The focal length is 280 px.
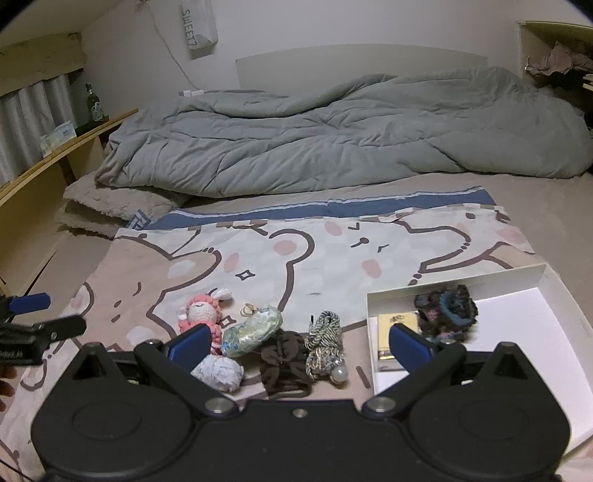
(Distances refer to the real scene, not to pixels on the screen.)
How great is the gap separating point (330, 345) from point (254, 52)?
117.8cm

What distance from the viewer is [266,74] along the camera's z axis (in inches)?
38.82

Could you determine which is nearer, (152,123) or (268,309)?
(268,309)

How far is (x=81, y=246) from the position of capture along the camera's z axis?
2.205ft

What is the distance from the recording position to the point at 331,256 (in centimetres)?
48.8

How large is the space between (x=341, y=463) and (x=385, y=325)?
0.312 meters

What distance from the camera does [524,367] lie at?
60mm

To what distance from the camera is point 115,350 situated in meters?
0.375

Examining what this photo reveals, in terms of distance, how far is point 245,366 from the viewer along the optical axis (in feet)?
1.110

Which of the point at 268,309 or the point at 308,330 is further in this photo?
the point at 308,330

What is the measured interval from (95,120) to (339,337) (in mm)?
1445

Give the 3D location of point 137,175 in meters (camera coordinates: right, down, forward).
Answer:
(-0.474, -0.236, 0.666)

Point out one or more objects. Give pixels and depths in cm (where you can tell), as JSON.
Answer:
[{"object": "rumpled grey quilted duvet", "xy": [352, 137], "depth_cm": 71.7}, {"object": "fuzzy pale ball", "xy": [219, 373], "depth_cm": 29.9}, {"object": "cartoon-print blanket", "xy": [334, 256], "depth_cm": 48.7}, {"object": "yellow packet", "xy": [384, 339]}, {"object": "brown scrunchie", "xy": [284, 362], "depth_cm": 29.8}, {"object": "white rectangular box", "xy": [549, 278]}]

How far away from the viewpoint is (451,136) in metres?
0.654

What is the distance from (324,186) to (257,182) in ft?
0.591

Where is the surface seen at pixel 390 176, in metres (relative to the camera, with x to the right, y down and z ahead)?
(0.235, -0.218, 0.696)

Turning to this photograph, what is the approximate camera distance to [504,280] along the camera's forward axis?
333 millimetres

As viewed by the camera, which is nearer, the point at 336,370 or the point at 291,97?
the point at 336,370
